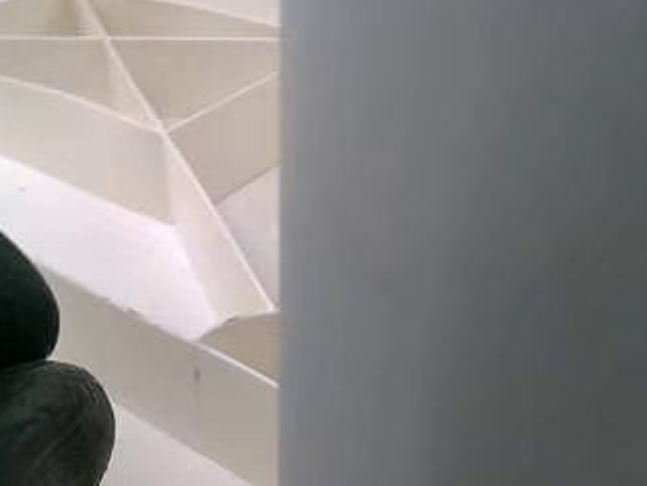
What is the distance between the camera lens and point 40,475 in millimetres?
71

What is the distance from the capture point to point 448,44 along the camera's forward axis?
0.131 ft

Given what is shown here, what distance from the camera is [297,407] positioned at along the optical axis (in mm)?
62

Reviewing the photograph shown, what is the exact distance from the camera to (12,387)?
0.08m

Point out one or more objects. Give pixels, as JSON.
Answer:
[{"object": "leg", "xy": [588, 291]}]

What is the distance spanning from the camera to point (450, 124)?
42 mm

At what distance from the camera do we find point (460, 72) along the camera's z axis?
0.132ft
